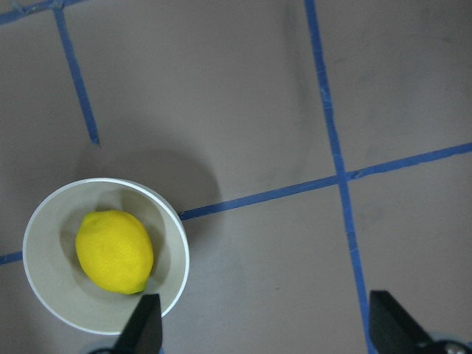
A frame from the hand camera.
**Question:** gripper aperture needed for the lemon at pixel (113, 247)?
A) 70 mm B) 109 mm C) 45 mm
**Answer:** A

